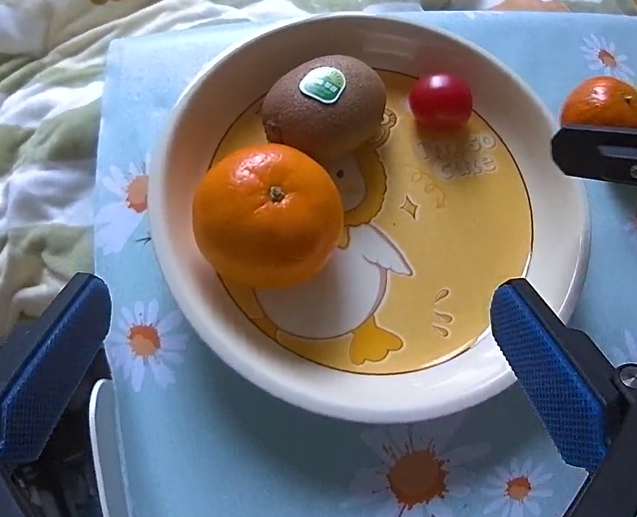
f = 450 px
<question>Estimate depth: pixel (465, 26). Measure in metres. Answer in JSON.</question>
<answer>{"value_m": 0.272}</answer>
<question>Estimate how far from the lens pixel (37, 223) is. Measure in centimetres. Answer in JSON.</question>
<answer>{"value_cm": 37.1}</answer>
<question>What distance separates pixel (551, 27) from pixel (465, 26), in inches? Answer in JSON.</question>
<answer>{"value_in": 3.2}</answer>
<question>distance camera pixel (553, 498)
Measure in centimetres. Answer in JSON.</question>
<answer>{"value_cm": 17.8}</answer>
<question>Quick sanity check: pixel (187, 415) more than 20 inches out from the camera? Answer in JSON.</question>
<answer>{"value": false}</answer>
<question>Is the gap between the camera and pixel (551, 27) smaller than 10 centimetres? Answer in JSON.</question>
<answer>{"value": false}</answer>
